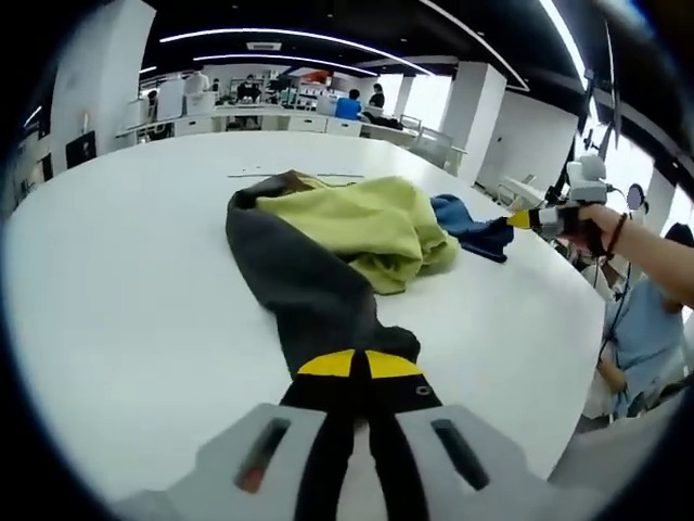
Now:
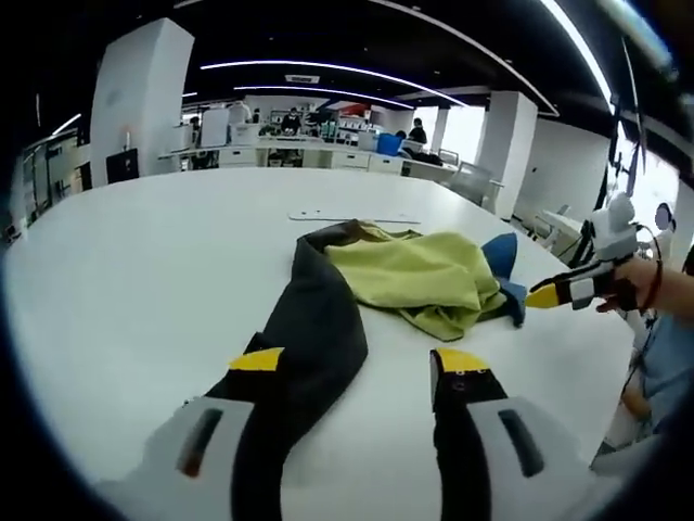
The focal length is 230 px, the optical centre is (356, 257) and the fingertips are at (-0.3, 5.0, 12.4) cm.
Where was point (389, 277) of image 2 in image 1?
[321, 224]
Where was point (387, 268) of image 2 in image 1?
[319, 216]
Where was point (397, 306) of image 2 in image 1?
[330, 253]
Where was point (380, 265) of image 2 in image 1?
[311, 213]
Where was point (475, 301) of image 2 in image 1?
[415, 248]
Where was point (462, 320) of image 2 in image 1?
[401, 270]
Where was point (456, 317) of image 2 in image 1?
[394, 266]
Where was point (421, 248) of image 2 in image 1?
[355, 194]
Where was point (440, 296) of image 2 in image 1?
[374, 243]
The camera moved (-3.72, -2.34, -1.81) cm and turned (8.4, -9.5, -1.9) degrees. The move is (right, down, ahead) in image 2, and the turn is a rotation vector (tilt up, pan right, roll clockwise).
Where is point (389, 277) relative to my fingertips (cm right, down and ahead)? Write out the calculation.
Same point in image 1: (321, 224)
Lens distortion: small
With the camera's turn undone = (321, 224) rotated by (-8.4, 9.5, 1.9) degrees = (360, 258)
Parallax in x = 360 - 389 = -29 px
Pixels from centre = 360 - 356 = 4 px
Depth = (focal length × move right - pixels from centre × move ahead) / parallax = (230 × (-3.72) - 4 × (-1.81)) / (-29) = (-855.6 - (-7.24)) / (-29) = -848.36 / (-29) = 29.3 cm
Right of the camera = (x - centre x) × depth / focal length = (389 - 356) × 29.3 / 230 = 4.2 cm
Down from the camera = (y - centre y) × depth / focal length = (277 - 257) × 29.3 / 230 = 2.5 cm
From the fingertips = (right, down, depth) - fingertips = (4.2, 2.5, 29.3) - (-0.3, 5.0, 12.4) = (4.5, -2.5, 16.9) cm
Between the fingers? no
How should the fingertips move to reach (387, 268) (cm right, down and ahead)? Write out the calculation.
Same point in image 1: (319, 216)
Lens distortion: small
With the camera's turn undone = (319, 216) rotated by (-8.4, 9.5, 1.9) degrees = (359, 250)
Parallax in x = 359 - 387 = -28 px
Pixels from centre = 359 - 356 = 3 px
Depth = (focal length × move right - pixels from centre × move ahead) / parallax = (230 × (-3.72) - 3 × (-1.81)) / (-28) = (-855.6 - (-5.43)) / (-28) = -850.17 / (-28) = 30.4 cm
Right of the camera = (x - centre x) × depth / focal length = (387 - 356) × 30.4 / 230 = 4.1 cm
Down from the camera = (y - centre y) × depth / focal length = (268 - 257) × 30.4 / 230 = 1.5 cm
From the fingertips = (right, down, depth) - fingertips = (4.1, 1.5, 30.4) - (-0.3, 5.0, 12.4) = (4.4, -3.5, 18.0) cm
Between the fingers? no
